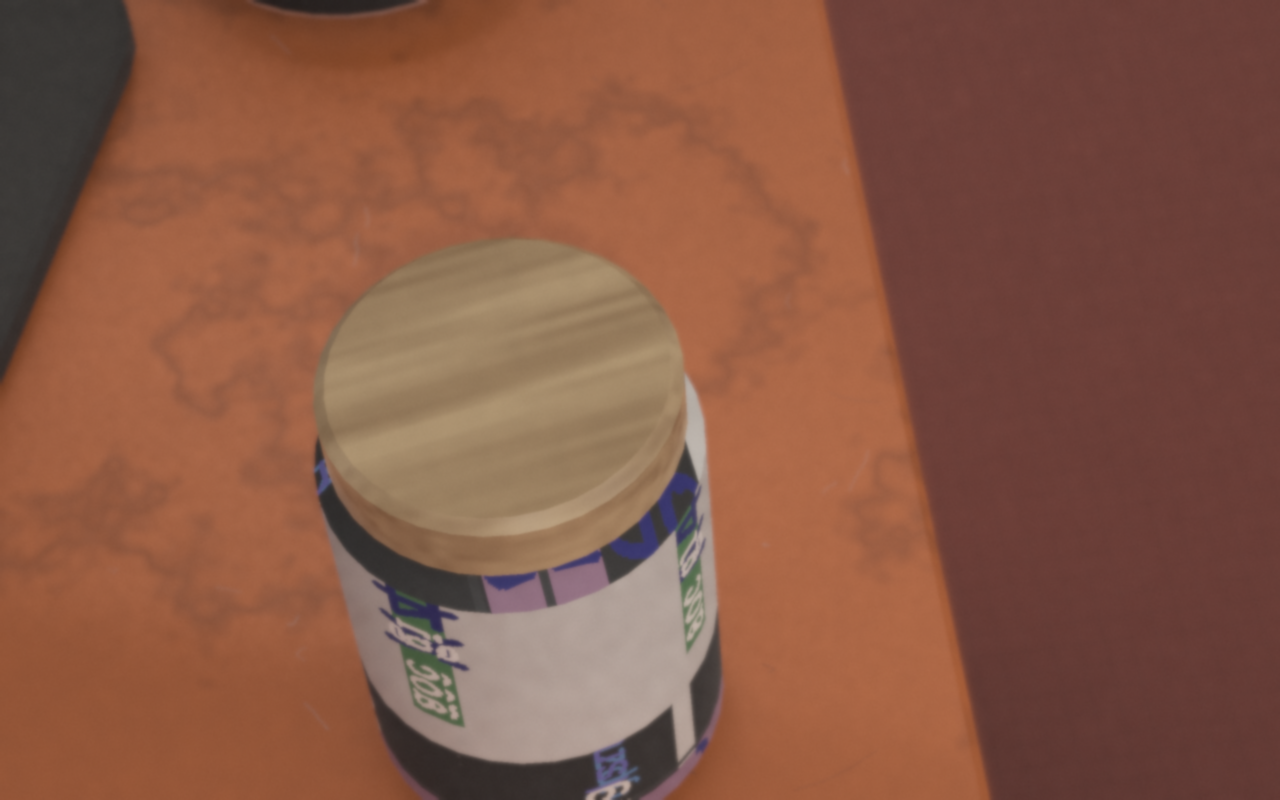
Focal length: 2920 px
Looking through the camera, the jar located at (522, 524) is about 18 in away.
Looking through the camera, the spot at pixel (1122, 447) is about 53 in away.
Looking through the camera, the spot at pixel (1243, 278) is about 55 in away.
Looking through the camera, the spot at pixel (562, 230) is about 24 in away.
Looking through the camera, the spot at pixel (713, 604) is about 20 in away.
